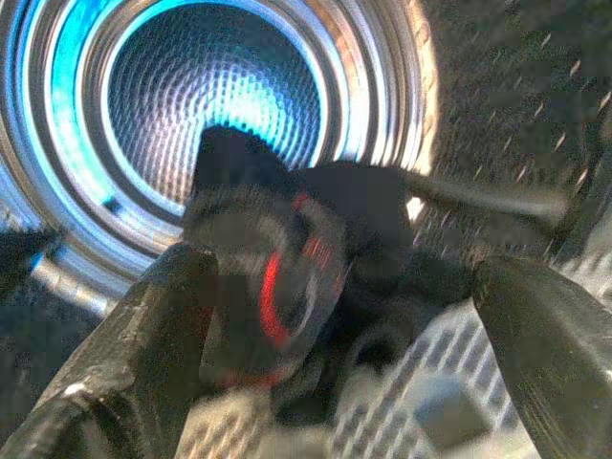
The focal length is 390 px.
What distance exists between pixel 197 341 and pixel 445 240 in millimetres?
397

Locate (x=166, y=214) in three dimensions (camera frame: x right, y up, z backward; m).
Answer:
(-0.217, 0.022, -0.591)

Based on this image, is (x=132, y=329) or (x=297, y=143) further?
(x=297, y=143)

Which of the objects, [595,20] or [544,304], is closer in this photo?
[544,304]

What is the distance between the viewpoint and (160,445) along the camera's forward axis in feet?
0.211

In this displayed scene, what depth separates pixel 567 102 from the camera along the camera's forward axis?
34.9 cm

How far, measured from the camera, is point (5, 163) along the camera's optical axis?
49.4 centimetres

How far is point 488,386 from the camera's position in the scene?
0.162 metres

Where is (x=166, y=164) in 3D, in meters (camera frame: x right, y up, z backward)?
(-0.212, 0.096, -0.578)

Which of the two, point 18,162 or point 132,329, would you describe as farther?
point 18,162

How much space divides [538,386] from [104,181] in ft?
1.951

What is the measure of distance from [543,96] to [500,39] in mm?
92

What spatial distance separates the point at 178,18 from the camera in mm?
543

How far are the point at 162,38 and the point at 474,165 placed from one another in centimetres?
46.9

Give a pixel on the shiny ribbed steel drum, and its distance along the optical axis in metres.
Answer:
(220, 104), 0.588 metres

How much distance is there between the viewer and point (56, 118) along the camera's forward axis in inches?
20.18

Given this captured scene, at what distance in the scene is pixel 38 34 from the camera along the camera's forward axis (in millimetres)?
479

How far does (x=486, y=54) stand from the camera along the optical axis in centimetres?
45.4
